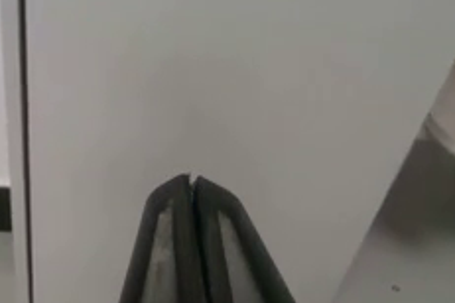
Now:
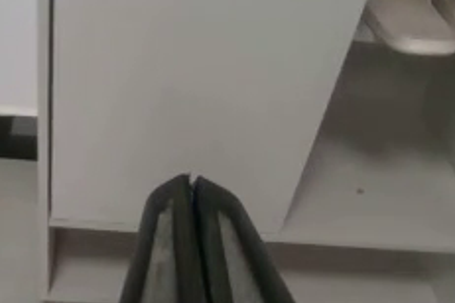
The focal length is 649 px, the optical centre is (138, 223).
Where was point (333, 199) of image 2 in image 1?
[364, 300]
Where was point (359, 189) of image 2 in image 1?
[394, 286]
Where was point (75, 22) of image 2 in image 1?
[53, 144]
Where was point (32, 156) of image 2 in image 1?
[15, 232]
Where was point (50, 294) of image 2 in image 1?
out of view
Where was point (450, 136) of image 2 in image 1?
out of view
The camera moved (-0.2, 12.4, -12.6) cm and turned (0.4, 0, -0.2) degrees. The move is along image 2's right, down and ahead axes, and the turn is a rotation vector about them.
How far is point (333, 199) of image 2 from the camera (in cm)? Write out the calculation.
Match in image 1: (364, 300)
Lens distortion: small
Corrected for the turn = (364, 300) rotated by (-0.4, 0, 0.2) degrees = (364, 305)
Disparity in y = 305 - 199 = 106 px
Pixels from centre = 305 - 223 = 82 px
Depth = (focal length × move down - pixels from centre × move ahead) / disparity = (649 × 12.4 - 82 × (-12.6)) / 106 = (8047.6 - (-1033.2)) / 106 = 9080.8 / 106 = 85.7 cm
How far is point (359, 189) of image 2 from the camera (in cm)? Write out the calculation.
Match in image 1: (394, 286)
Lens distortion: small
Corrected for the turn = (394, 286) rotated by (-0.4, 0, 0.2) degrees = (394, 291)
Disparity in y = 291 - 189 = 102 px
Pixels from centre = 291 - 223 = 68 px
Depth = (focal length × move down - pixels from centre × move ahead) / disparity = (649 × 12.4 - 68 × (-12.6)) / 102 = (8047.6 - (-856.8)) / 102 = 8904.4 / 102 = 87.3 cm
